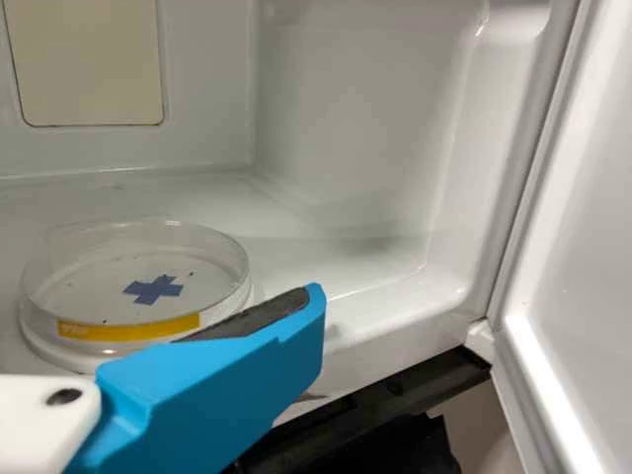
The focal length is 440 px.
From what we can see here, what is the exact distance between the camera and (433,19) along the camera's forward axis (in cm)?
23.0

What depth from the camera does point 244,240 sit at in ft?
0.91

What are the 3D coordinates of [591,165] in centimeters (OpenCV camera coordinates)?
(10.2, -2.7, 16.7)

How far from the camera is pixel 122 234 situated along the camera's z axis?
23.0 centimetres

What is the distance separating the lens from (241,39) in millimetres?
369

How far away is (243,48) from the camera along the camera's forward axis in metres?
0.37

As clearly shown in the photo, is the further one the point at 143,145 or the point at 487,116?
the point at 143,145

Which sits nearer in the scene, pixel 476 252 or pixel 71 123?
pixel 476 252

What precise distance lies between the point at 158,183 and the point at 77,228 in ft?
0.33

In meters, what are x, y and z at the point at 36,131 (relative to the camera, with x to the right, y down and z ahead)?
(-0.203, -0.076, 0.325)

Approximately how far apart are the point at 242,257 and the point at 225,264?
11mm

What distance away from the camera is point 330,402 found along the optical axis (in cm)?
21.3

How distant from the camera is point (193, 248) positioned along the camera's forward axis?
234 mm

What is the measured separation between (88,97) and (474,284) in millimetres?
300

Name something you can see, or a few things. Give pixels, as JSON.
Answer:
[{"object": "clear petri dish", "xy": [138, 286]}]

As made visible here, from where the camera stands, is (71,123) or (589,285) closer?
(589,285)

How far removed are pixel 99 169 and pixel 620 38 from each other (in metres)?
0.34

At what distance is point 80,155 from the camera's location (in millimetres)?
346
